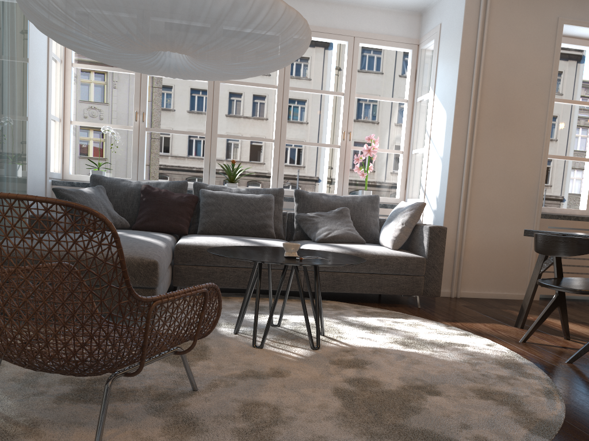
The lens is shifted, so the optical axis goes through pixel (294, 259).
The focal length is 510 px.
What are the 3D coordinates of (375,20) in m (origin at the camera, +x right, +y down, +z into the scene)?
(0.83, -2.43, 5.18)

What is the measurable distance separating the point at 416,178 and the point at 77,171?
43.9 metres

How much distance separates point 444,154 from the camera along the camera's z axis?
15.1ft

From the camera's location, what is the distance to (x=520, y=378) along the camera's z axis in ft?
7.74

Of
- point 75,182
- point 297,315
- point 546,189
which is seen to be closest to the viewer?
point 297,315

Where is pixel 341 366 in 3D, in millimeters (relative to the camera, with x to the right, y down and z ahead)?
(220, 500, 2353)

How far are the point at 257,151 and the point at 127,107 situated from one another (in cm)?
1559

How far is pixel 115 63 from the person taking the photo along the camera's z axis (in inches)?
111

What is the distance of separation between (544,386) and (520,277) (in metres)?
2.68

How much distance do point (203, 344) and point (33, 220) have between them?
1.68 metres

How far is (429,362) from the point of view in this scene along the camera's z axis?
252 centimetres

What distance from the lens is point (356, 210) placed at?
4.67 metres

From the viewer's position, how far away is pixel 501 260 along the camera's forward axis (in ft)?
15.4

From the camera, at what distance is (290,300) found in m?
3.87

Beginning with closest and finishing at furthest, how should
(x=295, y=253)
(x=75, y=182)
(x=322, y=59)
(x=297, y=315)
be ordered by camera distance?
(x=295, y=253), (x=297, y=315), (x=75, y=182), (x=322, y=59)

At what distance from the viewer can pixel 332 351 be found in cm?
258

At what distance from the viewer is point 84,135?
58307 millimetres

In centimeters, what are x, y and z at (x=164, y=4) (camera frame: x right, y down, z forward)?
(-53, -105, 209)

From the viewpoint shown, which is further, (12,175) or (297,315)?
(12,175)

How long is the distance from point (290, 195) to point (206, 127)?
107 centimetres

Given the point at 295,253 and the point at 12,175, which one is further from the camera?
the point at 12,175

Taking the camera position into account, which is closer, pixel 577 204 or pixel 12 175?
pixel 12 175

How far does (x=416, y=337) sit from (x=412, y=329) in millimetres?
198
